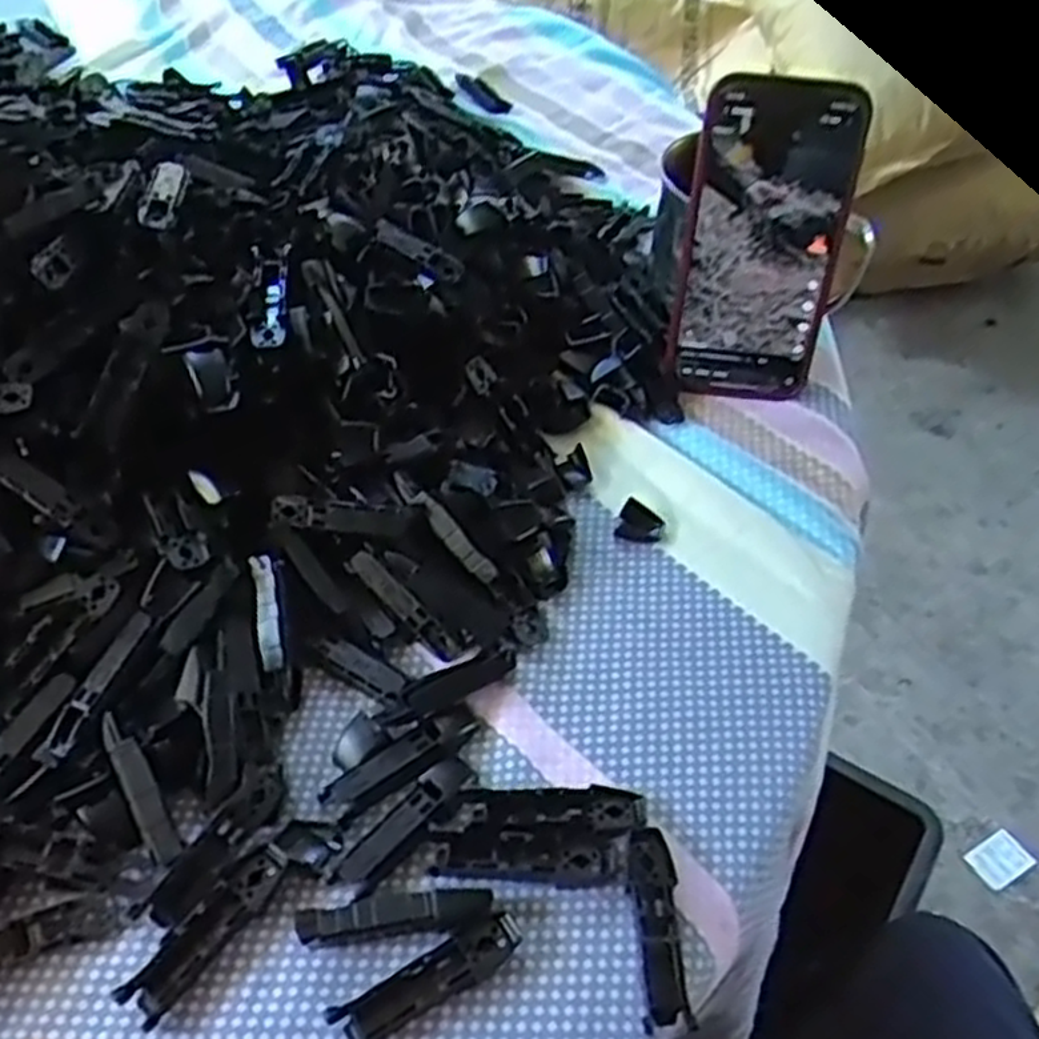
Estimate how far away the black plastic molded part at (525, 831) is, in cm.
38.1
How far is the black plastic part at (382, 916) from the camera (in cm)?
35.8
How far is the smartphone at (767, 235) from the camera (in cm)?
50.2
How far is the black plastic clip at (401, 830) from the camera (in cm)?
38.2
